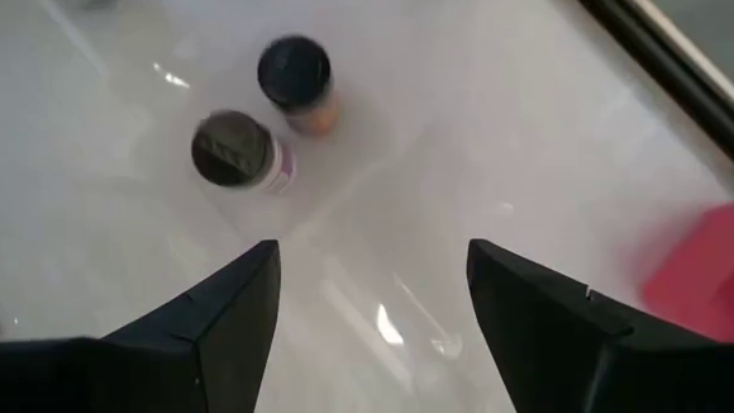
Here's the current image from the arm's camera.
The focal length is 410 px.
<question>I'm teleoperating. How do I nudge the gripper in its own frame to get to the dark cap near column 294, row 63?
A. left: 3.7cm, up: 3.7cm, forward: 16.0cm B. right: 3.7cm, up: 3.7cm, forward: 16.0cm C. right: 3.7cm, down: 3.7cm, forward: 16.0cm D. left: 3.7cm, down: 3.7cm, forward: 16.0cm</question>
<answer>A</answer>
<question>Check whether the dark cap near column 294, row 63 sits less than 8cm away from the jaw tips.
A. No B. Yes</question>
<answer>A</answer>
